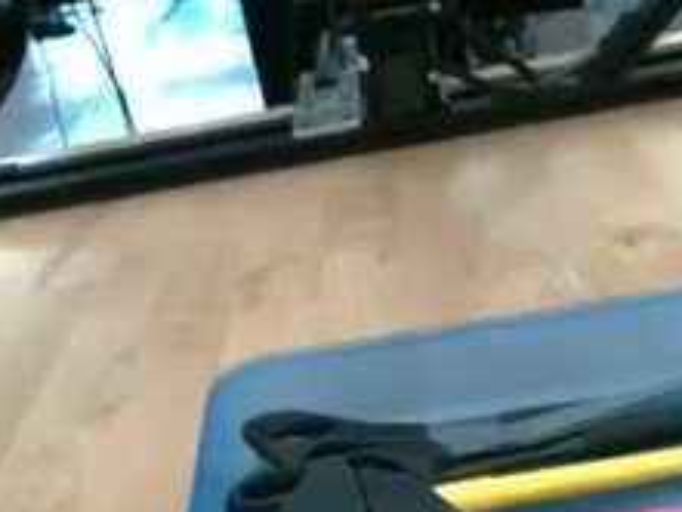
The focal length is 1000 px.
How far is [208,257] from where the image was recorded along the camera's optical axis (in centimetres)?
65.3

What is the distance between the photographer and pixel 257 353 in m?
0.516

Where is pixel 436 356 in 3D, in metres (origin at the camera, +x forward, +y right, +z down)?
(0.419, 0.039, 0.042)

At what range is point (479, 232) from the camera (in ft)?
1.981

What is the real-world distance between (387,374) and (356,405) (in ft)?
0.061

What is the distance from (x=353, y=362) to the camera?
0.420 m

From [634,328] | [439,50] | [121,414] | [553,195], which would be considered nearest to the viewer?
[634,328]

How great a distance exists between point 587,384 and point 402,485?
1.084ft

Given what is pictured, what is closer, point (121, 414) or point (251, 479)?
point (251, 479)

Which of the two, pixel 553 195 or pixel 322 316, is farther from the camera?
pixel 553 195

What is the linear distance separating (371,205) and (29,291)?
0.784ft

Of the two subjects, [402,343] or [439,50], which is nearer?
[402,343]

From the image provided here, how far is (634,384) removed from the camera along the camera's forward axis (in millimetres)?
413

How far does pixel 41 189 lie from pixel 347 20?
0.292 metres

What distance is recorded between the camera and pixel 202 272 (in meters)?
0.631

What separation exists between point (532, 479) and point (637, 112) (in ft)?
1.522

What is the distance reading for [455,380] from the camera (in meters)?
0.420

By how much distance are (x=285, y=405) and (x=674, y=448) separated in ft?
0.500

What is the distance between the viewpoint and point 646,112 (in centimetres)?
75.1

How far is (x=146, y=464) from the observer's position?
0.437 m

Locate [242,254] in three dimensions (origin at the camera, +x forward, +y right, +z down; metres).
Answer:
(0.646, -0.065, 0.000)

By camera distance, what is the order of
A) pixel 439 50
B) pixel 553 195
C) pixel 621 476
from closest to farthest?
pixel 621 476 < pixel 553 195 < pixel 439 50

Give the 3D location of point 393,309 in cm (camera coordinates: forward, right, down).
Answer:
(53.2, 2.6, 2.9)
